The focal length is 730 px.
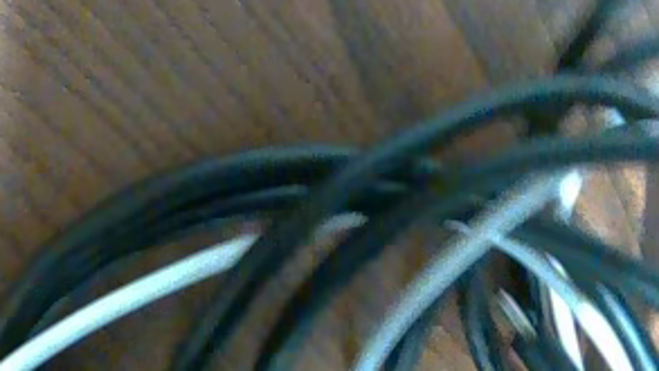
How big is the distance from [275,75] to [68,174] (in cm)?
3.3

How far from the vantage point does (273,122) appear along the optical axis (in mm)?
106

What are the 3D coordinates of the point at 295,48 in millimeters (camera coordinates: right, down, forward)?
(-5, -20, 106)

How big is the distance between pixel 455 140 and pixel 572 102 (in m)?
0.02

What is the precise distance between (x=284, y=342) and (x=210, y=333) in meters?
0.01

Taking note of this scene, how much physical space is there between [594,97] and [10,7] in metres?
0.09

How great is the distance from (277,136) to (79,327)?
3.9 cm

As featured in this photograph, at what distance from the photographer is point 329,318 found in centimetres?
11.4

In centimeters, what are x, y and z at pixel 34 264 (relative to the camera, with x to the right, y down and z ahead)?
(-3.8, 1.0, 8.9)

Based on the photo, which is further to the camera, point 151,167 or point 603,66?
point 603,66

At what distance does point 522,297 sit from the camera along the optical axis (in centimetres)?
12.1

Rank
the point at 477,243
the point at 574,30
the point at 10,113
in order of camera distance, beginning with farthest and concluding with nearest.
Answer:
the point at 574,30
the point at 477,243
the point at 10,113

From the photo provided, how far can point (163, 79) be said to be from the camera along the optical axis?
0.314 ft

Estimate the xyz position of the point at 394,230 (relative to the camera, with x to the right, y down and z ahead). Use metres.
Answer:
(0.009, 0.006, 0.103)

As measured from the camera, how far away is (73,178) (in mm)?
91

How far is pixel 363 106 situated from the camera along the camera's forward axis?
0.11 m

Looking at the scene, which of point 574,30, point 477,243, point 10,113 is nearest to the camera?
point 10,113

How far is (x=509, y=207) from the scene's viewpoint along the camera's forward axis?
0.347 ft

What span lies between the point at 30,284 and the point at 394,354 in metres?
0.06

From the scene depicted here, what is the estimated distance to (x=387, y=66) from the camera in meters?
0.12

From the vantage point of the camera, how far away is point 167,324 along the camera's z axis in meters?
0.10
